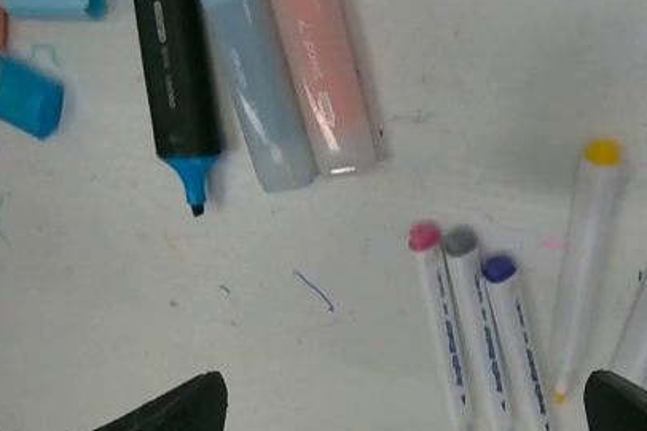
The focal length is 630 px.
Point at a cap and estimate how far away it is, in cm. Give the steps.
Location: (11, 90)
Endpoints: (5, 120), (31, 67)
Apparent size = √((31 − 5)² + (120 − 67)²) = 59 px
Real size ≈ 2.5 cm
Depth = focal length × real size ÷ apparent size = 630 × 2.5 ÷ 59 = 26.7 cm
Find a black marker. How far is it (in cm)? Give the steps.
Location: (168, 16)
Endpoints: (146, 90), (211, 80)
Apparent size = √((211 − 146)² + (90 − 80)²) = 66 px
Real size ≈ 2.5 cm
Depth = focal length × real size ÷ apparent size = 630 × 2.5 ÷ 66 = 23.9 cm
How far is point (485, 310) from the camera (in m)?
0.254
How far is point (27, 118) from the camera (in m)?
0.261
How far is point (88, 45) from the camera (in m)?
0.256
